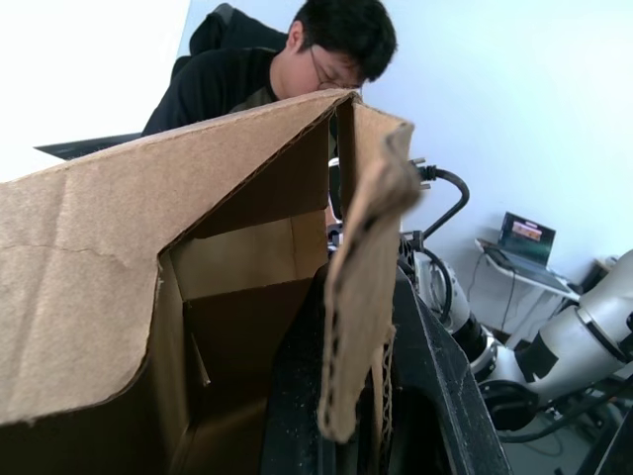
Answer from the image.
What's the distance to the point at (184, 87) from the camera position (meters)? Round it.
0.90

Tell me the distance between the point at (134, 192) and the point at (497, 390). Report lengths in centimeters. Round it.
41

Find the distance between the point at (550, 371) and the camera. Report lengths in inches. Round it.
14

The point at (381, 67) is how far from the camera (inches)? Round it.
34

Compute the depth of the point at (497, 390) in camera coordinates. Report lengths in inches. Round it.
15

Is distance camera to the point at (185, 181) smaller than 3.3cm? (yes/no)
no

